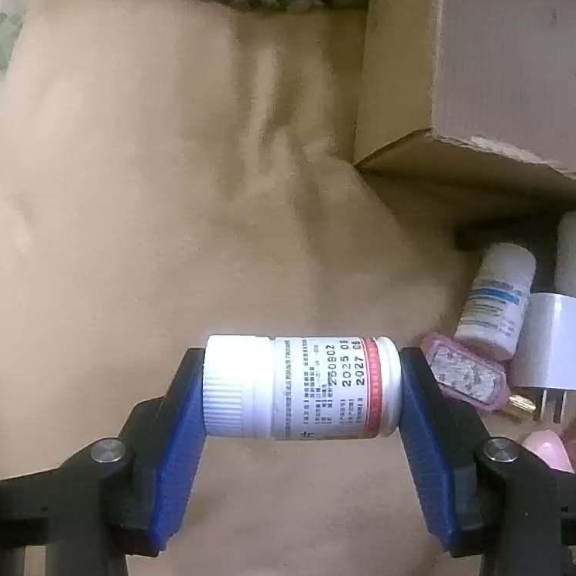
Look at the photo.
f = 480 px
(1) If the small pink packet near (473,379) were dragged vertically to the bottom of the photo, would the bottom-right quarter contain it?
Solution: Yes
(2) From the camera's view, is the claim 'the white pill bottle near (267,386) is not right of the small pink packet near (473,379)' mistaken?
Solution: No
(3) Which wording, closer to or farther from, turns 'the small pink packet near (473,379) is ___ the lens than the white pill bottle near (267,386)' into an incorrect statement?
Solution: Closer to
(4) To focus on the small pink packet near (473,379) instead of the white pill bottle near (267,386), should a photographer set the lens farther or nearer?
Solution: Farther
